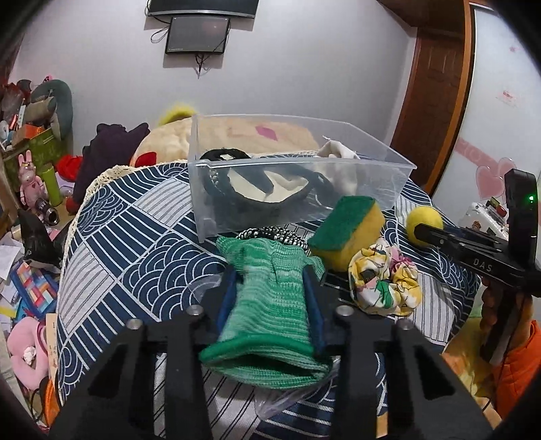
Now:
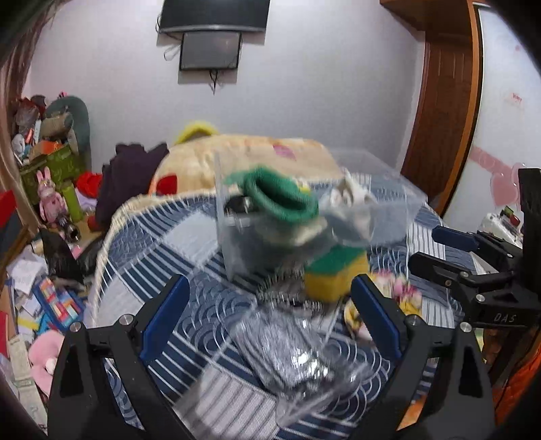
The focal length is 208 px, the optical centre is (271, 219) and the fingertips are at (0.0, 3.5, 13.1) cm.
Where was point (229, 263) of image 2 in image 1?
[200, 223]
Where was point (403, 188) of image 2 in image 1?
[390, 157]
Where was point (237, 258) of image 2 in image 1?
[210, 217]
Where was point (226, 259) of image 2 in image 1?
[197, 219]
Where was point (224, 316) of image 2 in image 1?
[192, 279]
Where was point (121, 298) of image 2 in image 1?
[85, 266]
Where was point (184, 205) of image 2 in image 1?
[159, 173]
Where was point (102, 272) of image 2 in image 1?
[70, 242]
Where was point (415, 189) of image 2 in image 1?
[403, 158]
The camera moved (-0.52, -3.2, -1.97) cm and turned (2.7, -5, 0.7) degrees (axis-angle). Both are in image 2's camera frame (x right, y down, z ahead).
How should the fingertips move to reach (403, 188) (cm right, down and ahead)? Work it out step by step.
Match in image 1: (390, 157)
Lens distortion: too large to triangulate
Depth ≈ 25.5 cm
Right of the camera ≈ 19.1 cm
Down from the camera ≈ -4.5 cm
Offset = (right, down, depth) − fingertips = (19.1, -4.5, 25.5) − (0.0, 3.5, 13.1) = (19.1, -8.0, 12.4) cm
Is that point where the fingertips would close? no
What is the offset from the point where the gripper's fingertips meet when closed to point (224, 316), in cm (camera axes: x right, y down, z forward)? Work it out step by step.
Match in image 1: (192, 279)
Lens distortion: too large to triangulate
Depth ≈ 17.1 cm
Right of the camera ≈ -4.3 cm
Down from the camera ≈ 8.9 cm
Offset = (right, down, depth) − fingertips = (-4.3, 8.9, 17.1) − (0.0, 3.5, 13.1) = (-4.3, 5.4, 4.0) cm
Is that point where the fingertips would close? no
